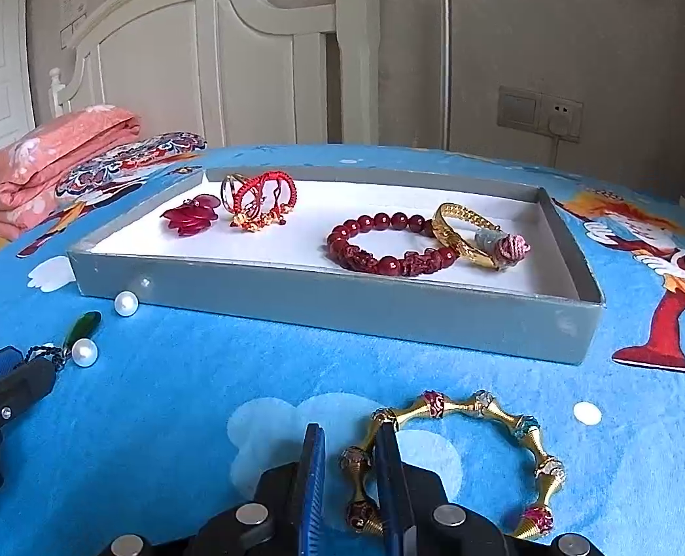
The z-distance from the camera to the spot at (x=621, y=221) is 12.6 inches.
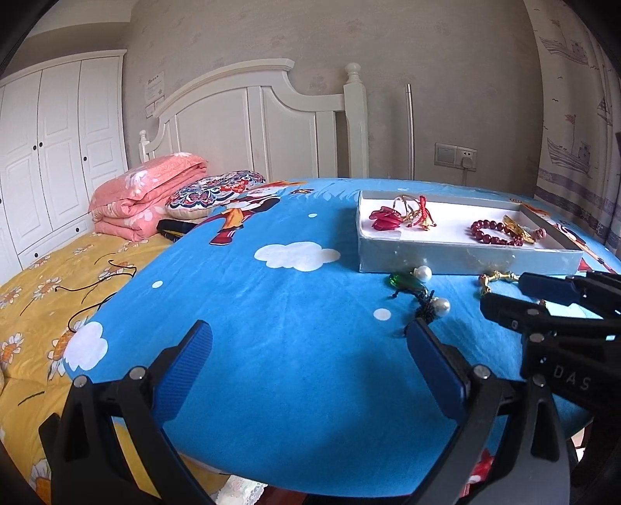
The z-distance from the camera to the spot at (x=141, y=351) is 5.2 inches.
